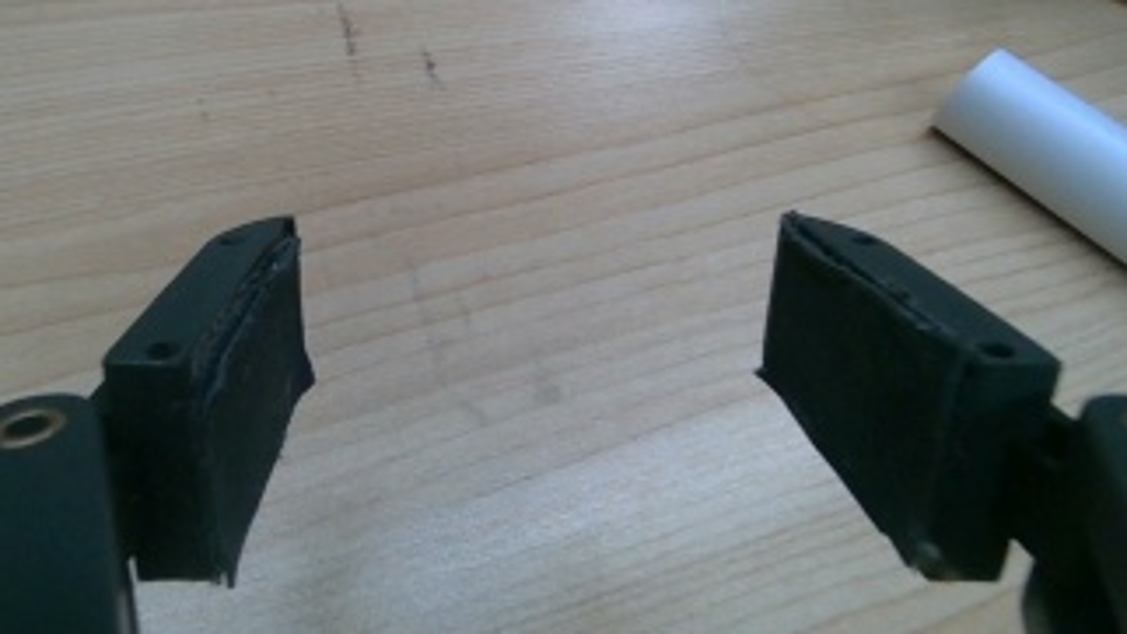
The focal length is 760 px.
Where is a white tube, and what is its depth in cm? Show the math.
Pixel: (1118, 187)
Edges: (1063, 214), (1126, 126)
Span in the image = sqrt((1126 - 1063)^2 + (214 - 126)^2) = 108 px
True span ≈ 2.6 cm
Depth = focal length * true span / span in the image = 760 * 2.6 / 108 = 18.3 cm
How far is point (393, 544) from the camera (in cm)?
14.0
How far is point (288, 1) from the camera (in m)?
0.23
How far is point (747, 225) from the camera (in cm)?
19.0
